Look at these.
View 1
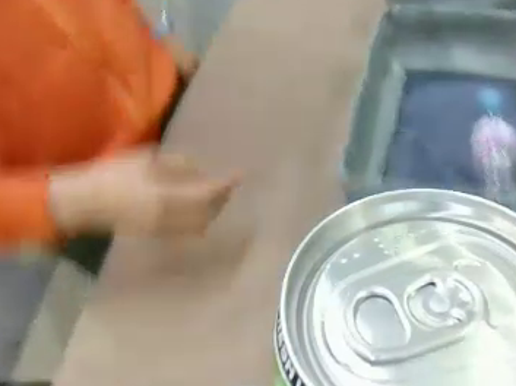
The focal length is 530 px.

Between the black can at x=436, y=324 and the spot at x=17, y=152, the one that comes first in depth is the black can at x=436, y=324.
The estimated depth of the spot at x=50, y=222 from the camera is 50.4 cm.
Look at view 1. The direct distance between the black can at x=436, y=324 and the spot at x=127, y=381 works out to 55.3 cm.
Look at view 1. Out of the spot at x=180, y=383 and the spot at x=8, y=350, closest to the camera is the spot at x=180, y=383.
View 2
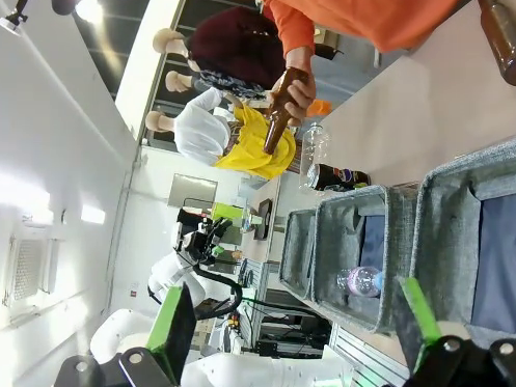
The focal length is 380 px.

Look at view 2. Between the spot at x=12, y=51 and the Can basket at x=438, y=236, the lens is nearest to the Can basket at x=438, y=236.
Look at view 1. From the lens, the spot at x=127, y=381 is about 58.2 cm away.
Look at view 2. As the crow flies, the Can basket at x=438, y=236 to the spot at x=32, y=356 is 351.2 cm.
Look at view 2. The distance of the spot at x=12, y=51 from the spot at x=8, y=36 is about 12.6 cm.
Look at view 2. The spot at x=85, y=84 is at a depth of 328.9 cm.
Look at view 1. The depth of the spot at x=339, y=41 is 77.4 cm.
